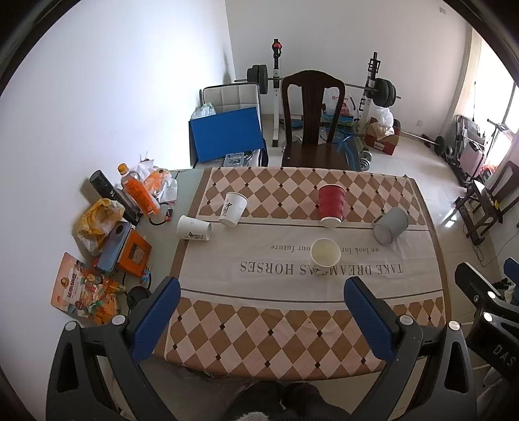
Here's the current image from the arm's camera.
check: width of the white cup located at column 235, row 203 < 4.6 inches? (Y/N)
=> Y
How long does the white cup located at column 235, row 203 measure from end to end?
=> Probably 10.2 centimeters.
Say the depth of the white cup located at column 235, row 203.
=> Around 57.4 centimeters.
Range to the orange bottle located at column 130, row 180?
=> Maybe 49.4 centimeters.
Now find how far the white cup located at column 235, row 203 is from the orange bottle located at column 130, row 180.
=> Straight line: 33.1 centimeters.
